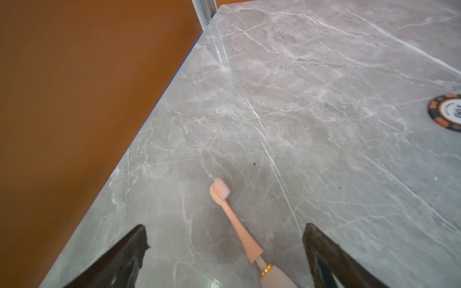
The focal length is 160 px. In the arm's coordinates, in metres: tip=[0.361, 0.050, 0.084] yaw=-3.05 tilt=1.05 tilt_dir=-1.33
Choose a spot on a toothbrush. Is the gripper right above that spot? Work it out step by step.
Toothbrush: pixel (274, 279)
Going straight down, the gripper lands at: (243, 238)
Offset right in the image: about 0.024 m
Offset up in the image: about -0.027 m
Image right, in the arm's axes = (cos(yaw), sin(yaw)) = (cos(-3.05), sin(-3.05)) = (-0.996, -0.091)
Image up, in the arm's axes = (-sin(yaw), cos(yaw)) = (0.091, -0.996)
Move = offset right * image right + offset up * image up = 0.024 * (-0.996, -0.091) + (-0.027) * (0.091, -0.996) = (-0.026, 0.025) m
New position = tip + move = (0.361, 0.050) + (-0.026, 0.025) = (0.335, 0.075) m
Length of the move = sqrt((-0.026)^2 + 0.025^2) = 0.036 m
Lined up (within 0.02 m)? 0.036 >= 0.02, so no
